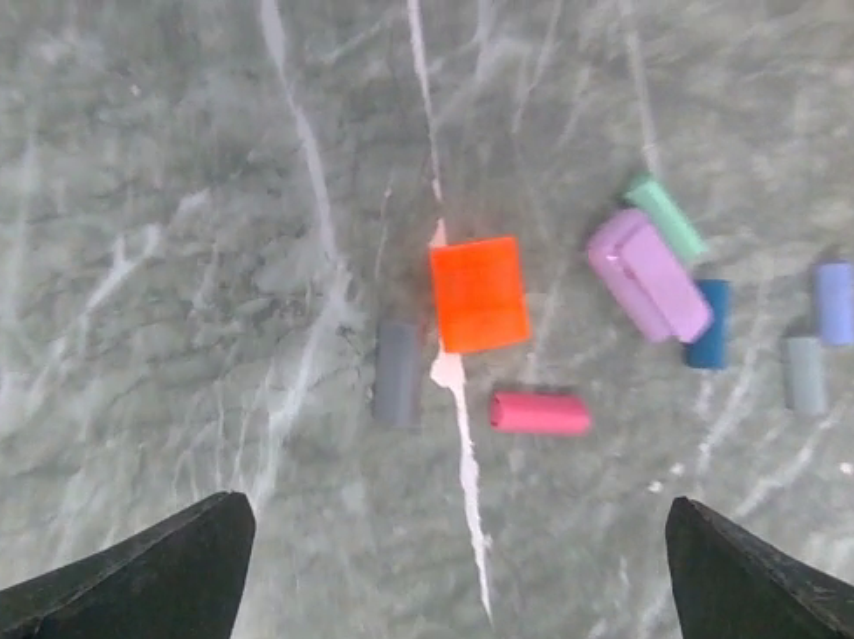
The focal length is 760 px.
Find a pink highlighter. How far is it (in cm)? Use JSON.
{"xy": [636, 266], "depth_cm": 23.1}
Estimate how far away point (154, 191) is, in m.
0.192
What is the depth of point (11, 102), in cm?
17.6
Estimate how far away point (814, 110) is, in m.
0.265
